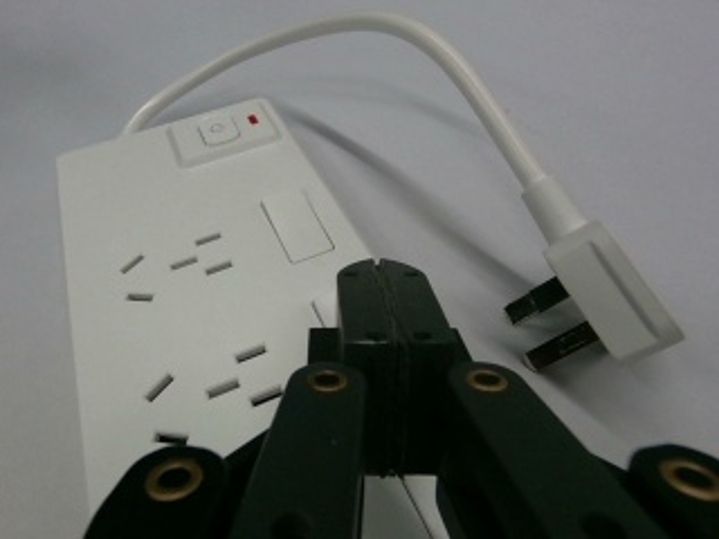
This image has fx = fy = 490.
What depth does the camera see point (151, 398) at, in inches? The depth is 4.5 inches.
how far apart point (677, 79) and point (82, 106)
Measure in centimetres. Roughly 29.4 centimetres in a straight line.
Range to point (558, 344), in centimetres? 13.8 centimetres.
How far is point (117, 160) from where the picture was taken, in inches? Somewhere near 6.7 inches.
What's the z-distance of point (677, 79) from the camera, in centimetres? Depth: 24.1 centimetres.
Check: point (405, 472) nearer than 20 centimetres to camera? yep
